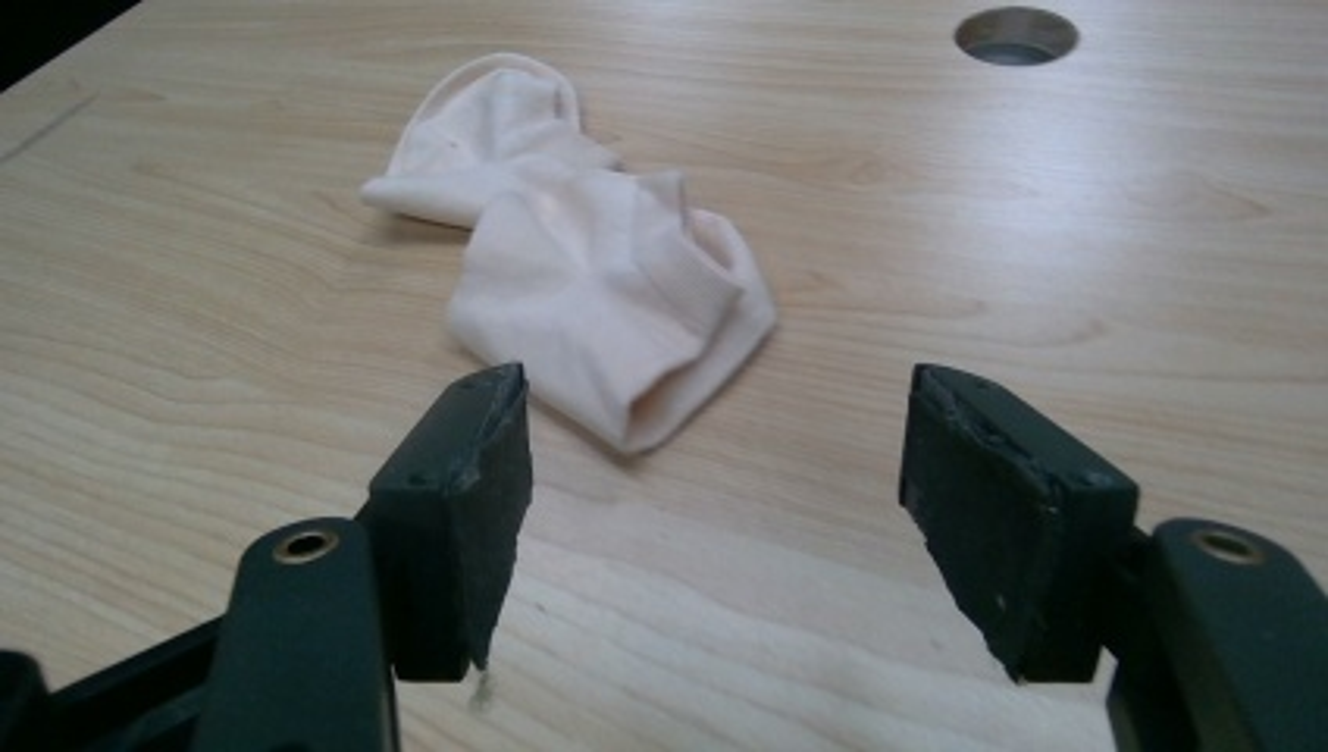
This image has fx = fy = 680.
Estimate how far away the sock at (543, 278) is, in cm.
23.4
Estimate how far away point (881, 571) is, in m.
0.17
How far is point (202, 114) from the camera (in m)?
0.36
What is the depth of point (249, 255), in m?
0.28
